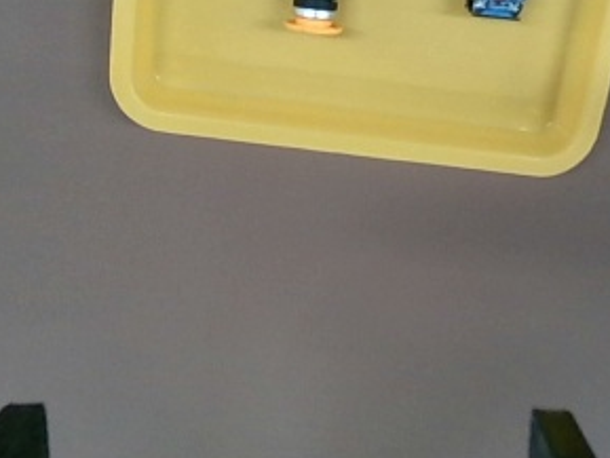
which of pixel (283,47) and pixel (353,334) does the camera see from farther away
1. pixel (353,334)
2. pixel (283,47)
Answer: 1.
How much more distant than pixel (494,11) is pixel (100,359)?
1. 10.3in
2. 5.6in
3. 35.0in
4. 19.0in
Answer: 2.
Tell me the distance between pixel (138,87) and pixel (511,448).
1. 5.8in
2. 3.4in
3. 9.8in
4. 16.7in
Answer: 4.
From the camera's point of view, which is nearer: pixel (511,448) or pixel (138,87)?
1. pixel (138,87)
2. pixel (511,448)
Answer: 1.
Roughly how far is pixel (494,210) from pixel (494,11) in the actual scene?
1. 6.1in
2. 3.4in
3. 20.1in
4. 11.1in
Answer: 1.
How far is pixel (494,210) from where the picture was taken?
1. 11.3in
2. 23.8in
Answer: 2.
How distant is pixel (283,47) from pixel (100,359)?
1. 5.6in
2. 11.3in
Answer: 2.
